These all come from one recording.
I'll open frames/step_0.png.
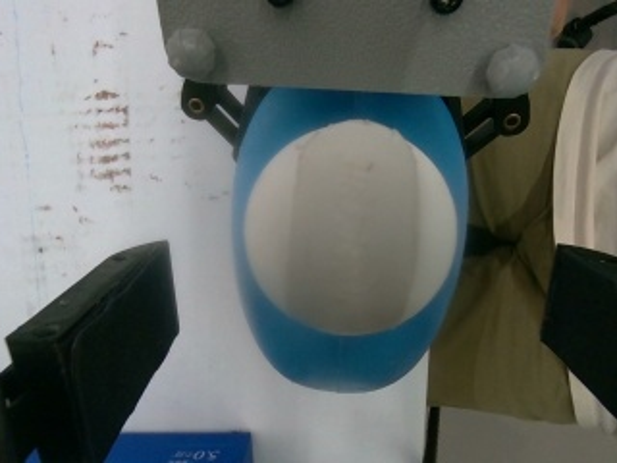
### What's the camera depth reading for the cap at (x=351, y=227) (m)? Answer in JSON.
{"value_m": 0.088}

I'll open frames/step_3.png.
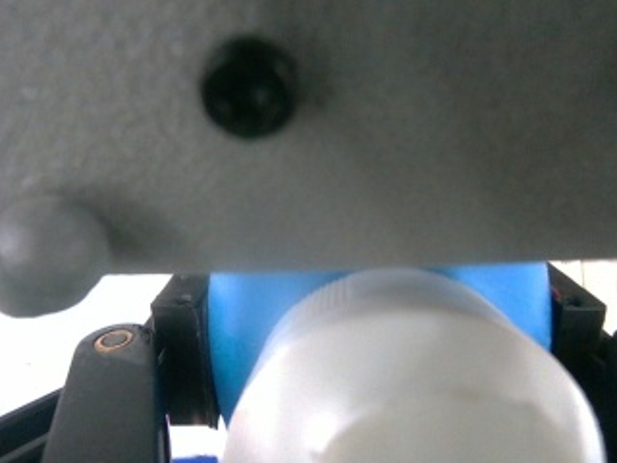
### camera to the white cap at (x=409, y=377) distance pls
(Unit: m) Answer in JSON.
{"value_m": 0.048}

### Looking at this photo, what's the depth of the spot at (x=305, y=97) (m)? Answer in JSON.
{"value_m": 0.038}

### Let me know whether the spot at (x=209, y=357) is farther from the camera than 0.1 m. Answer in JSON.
{"value": false}

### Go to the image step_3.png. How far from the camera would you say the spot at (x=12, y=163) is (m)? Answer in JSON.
{"value_m": 0.043}

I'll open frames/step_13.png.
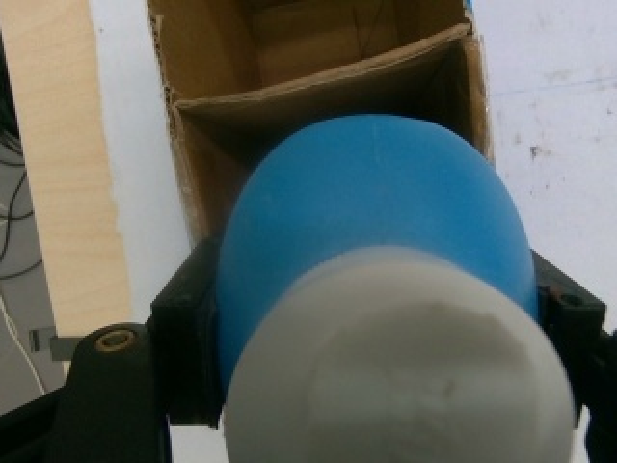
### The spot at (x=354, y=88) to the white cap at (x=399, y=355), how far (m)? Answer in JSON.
{"value_m": 0.109}

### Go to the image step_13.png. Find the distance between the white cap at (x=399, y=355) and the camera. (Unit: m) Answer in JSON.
{"value_m": 0.051}

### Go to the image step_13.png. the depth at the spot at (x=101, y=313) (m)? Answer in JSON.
{"value_m": 0.350}

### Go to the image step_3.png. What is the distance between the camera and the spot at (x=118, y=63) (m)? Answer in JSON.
{"value_m": 0.038}

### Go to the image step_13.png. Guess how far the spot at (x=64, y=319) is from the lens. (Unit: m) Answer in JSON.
{"value_m": 0.356}

